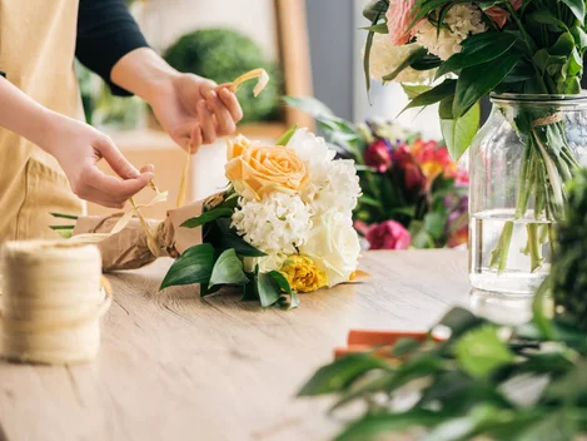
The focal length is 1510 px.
The distance from the camera to the cream ribbon near (164, 194) comes out to 1.67 m.
The distance from the camera to the brown kraft paper wrap near (138, 239) comes out to 1.74 m.
The distance from the camera to the glass jar vase near (527, 183) comes out to 1.60 m.
The distance from the camera to the bouquet near (250, 226) comes out to 1.62 m.
The distance from the camera to the pink flower arrangement near (403, 186) comes out to 2.21 m.
